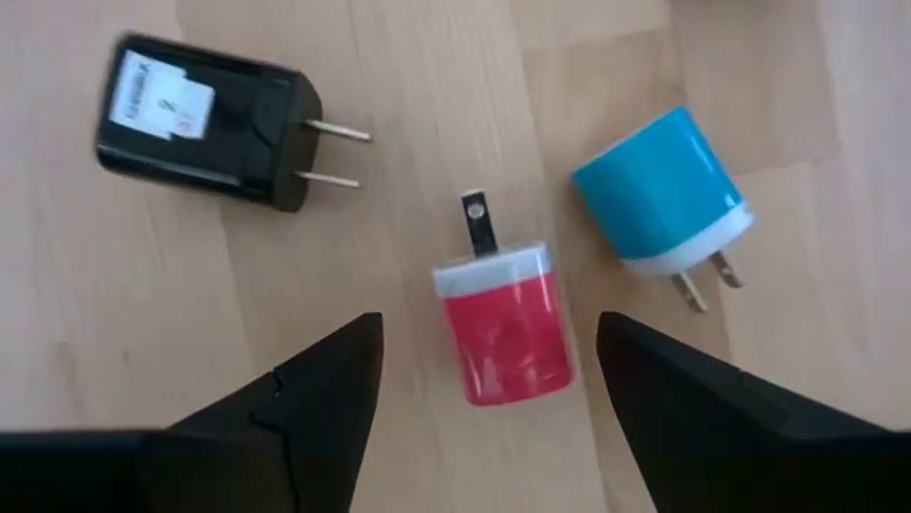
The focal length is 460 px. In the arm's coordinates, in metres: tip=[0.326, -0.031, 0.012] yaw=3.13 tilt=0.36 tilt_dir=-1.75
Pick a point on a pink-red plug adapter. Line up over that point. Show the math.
Pink-red plug adapter: at (503, 321)
Spot straight below the gripper: (498, 332)
Error right in the picture ≈ 0.001 m
Error up in the picture ≈ 0.003 m
Picture right, in the arm's axes = (cos(yaw), sin(yaw)) = (cos(3.13), sin(3.13)) = (-1.000, 0.012)
Picture up, in the arm's axes = (-sin(yaw), cos(yaw)) = (-0.012, -1.000)
Move = error right · picture right + error up · picture up = 0.001 · (-1.000, 0.012) + 0.003 · (-0.012, -1.000) = (-0.001, -0.003) m
Goal = tip + move = (0.326, -0.031) + (-0.001, -0.003) = (0.325, -0.034) m
Length of the move = √((-0.001)² + (-0.003)²) = 0.003 m
Lined up to begin with (within 0.02 m)? 0.003 < 0.02, so yes
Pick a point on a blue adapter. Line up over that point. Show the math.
Blue adapter: at (662, 193)
Spot straight below the gripper: (498, 332)
Error right in the picture ≈ 0.040 m
Error up in the picture ≈ 0.033 m
Picture right, in the arm's axes = (cos(yaw), sin(yaw)) = (cos(3.13), sin(3.13)) = (-1.000, 0.012)
Picture up, in the arm's axes = (-sin(yaw), cos(yaw)) = (-0.012, -1.000)
Move = error right · picture right + error up · picture up = 0.040 · (-1.000, 0.012) + 0.033 · (-0.012, -1.000) = (-0.040, -0.033) m
Goal = tip + move = (0.326, -0.031) + (-0.040, -0.033) = (0.286, -0.064) m
Length of the move = √((-0.040)² + (-0.033)²) = 0.052 m
Lined up to begin with (within 0.02 m)? 0.052 ≥ 0.02, so no
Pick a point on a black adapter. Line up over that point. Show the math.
Black adapter: at (205, 121)
Spot straight below the gripper: (498, 332)
Error right in the picture ≈ -0.064 m
Error up in the picture ≈ 0.046 m
Picture right, in the arm's axes = (cos(yaw), sin(yaw)) = (cos(3.13), sin(3.13)) = (-1.000, 0.012)
Picture up, in the arm's axes = (-sin(yaw), cos(yaw)) = (-0.012, -1.000)
Move = error right · picture right + error up · picture up = -0.064 · (-1.000, 0.012) + 0.046 · (-0.012, -1.000) = (0.063, -0.047) m
Goal = tip + move = (0.326, -0.031) + (0.063, -0.047) = (0.389, -0.078) m
Length of the move = √(0.063² + (-0.047)²) = 0.079 m
Lined up to begin with (within 0.02 m)? 0.079 ≥ 0.02, so no
